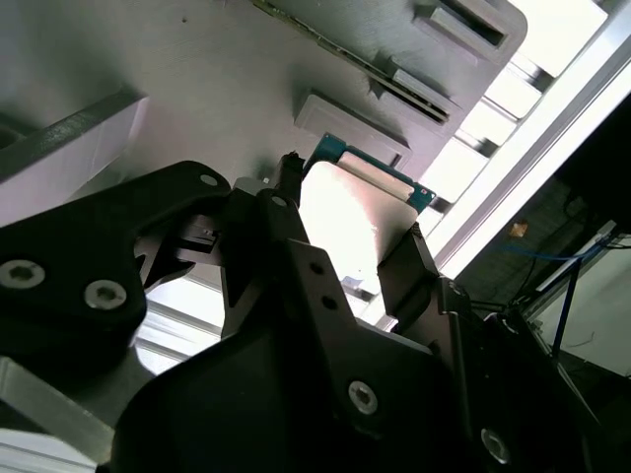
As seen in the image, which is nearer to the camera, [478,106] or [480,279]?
[478,106]

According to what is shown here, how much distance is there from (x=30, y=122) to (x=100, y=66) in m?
0.051

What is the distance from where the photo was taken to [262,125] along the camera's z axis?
0.193 metres

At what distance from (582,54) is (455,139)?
6.6 centimetres

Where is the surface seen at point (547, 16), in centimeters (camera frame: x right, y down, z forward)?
(10.3, -9.7, 17.1)

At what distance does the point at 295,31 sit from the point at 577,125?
0.491 ft

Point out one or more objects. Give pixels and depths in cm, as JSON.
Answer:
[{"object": "cpu", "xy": [350, 211], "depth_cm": 14.2}]

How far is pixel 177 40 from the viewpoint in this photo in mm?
173

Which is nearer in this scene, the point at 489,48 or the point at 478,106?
the point at 489,48

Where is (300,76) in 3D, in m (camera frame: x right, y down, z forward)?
(-0.007, -0.073, 0.181)

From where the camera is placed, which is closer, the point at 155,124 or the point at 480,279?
the point at 155,124

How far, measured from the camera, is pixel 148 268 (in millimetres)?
96

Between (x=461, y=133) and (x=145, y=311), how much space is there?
0.599 ft

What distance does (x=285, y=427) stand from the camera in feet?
0.200

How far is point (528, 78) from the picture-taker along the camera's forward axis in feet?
0.611

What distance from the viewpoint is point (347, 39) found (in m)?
0.172

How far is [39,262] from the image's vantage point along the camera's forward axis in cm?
6.4

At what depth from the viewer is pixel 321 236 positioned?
144 millimetres
